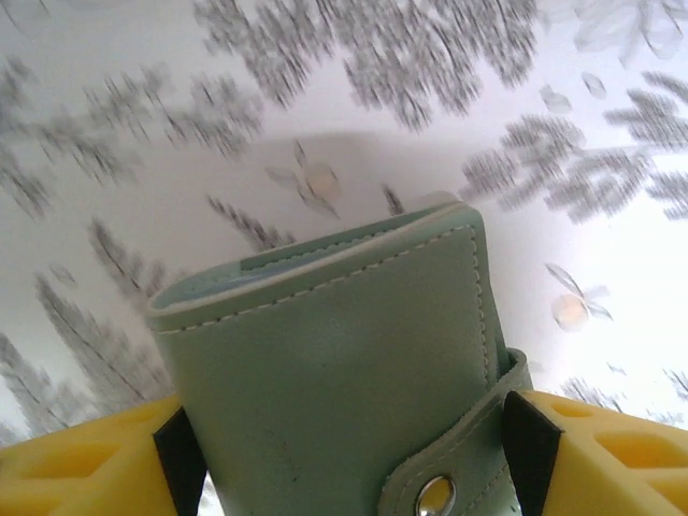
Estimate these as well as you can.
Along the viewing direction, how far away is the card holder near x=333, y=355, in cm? About 8.2 centimeters.
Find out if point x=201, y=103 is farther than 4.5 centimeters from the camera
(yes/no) yes
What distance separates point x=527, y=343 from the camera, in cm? That's 11.1 centimeters.
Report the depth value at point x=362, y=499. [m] Depth: 0.087 meters.
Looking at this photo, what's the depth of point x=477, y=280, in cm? I'd say 9.4 centimeters.
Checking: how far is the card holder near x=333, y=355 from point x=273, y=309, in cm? Approximately 1.5 centimeters.
